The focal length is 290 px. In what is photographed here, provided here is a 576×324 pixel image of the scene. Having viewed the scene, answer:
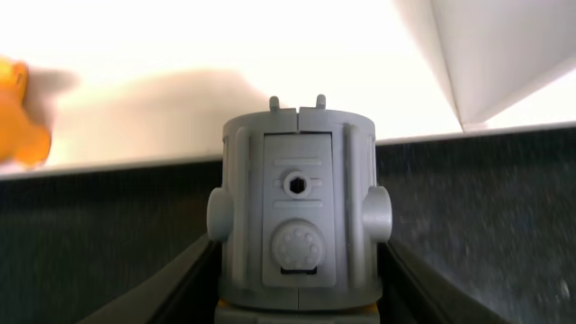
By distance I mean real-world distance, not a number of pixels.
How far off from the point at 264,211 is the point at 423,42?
166 millimetres

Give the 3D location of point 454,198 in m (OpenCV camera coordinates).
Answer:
(0.150, 0.031, 0.253)

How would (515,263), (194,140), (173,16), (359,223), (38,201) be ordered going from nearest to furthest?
(359,223), (194,140), (173,16), (515,263), (38,201)

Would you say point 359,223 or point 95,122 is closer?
point 359,223

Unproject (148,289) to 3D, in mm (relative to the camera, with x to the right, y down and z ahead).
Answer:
(-29, 28, 64)

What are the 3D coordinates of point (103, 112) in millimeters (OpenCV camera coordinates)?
(-112, -32, 182)

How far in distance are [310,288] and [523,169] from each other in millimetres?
279

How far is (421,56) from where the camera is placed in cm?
17.9

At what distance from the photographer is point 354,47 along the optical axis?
18.3 cm

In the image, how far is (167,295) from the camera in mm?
62

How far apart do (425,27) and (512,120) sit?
7.6 cm

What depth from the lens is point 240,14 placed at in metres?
0.193

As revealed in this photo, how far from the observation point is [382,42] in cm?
18.2

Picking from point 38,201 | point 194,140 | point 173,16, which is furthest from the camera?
point 38,201

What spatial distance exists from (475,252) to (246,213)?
0.246 meters

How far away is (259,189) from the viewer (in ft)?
0.251

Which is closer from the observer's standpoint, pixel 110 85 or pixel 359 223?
pixel 359 223

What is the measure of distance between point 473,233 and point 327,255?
0.764 ft

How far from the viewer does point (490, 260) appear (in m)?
0.239

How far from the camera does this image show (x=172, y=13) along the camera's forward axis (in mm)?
196

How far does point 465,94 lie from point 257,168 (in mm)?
151

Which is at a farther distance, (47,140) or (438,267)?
(438,267)

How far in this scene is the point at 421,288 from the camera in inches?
2.48
